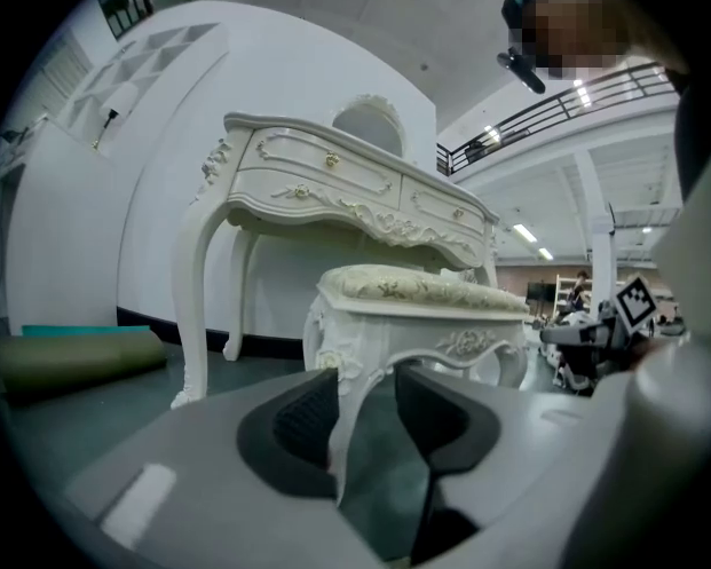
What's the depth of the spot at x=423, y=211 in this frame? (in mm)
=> About 444 mm from the camera.
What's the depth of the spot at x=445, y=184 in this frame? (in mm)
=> About 444 mm from the camera.
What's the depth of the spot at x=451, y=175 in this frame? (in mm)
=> About 2790 mm from the camera.
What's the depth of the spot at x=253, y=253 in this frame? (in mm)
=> About 669 mm from the camera.
